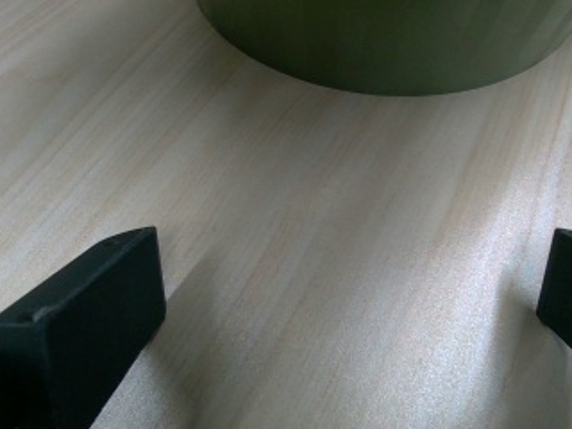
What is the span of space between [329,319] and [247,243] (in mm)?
30

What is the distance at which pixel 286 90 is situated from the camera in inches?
5.24

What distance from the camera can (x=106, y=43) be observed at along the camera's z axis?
14.8 centimetres

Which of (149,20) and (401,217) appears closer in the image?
(401,217)

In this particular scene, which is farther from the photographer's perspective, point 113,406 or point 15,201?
point 15,201

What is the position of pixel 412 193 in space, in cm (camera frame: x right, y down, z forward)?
(3.7, -0.6, 11.2)

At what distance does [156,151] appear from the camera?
12.5 centimetres

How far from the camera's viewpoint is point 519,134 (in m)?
0.119

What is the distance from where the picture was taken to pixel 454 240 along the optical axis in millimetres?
105

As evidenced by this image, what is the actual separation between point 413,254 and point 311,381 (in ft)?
0.140

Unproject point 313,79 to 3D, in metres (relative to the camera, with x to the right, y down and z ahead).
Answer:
(0.010, -0.046, 0.132)

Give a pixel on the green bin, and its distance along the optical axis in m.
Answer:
(394,43), 0.108 m

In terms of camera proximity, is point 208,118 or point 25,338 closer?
point 25,338

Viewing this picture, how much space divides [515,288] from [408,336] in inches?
1.27

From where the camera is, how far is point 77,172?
12.3 centimetres

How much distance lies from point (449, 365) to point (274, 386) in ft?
0.140

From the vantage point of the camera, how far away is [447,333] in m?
0.094

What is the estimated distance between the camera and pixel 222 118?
0.424 feet
